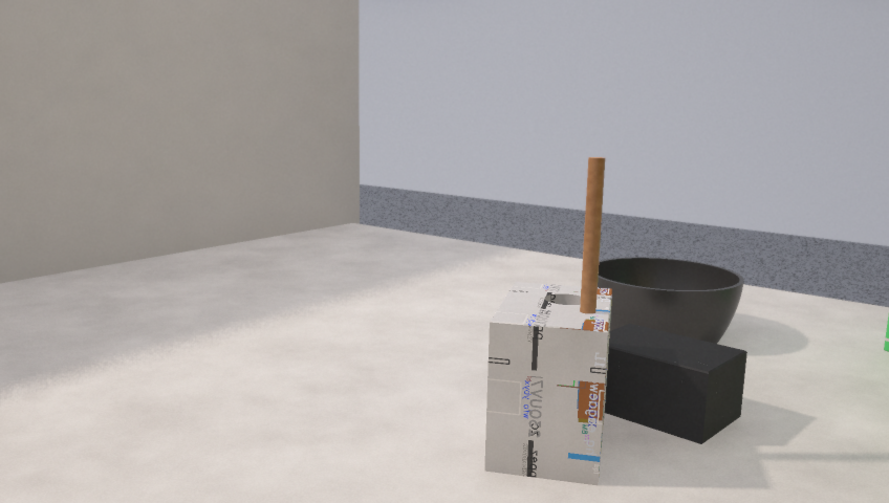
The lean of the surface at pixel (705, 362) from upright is 90°.
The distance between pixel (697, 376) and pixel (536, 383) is 9.2cm.
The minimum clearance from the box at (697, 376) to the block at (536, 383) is 0.5cm.
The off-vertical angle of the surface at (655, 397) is 0°.
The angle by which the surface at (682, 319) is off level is 76°.
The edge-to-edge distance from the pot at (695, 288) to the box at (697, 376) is 6.0cm.
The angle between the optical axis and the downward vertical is 78°.
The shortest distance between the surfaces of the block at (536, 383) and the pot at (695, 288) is 11.4cm.
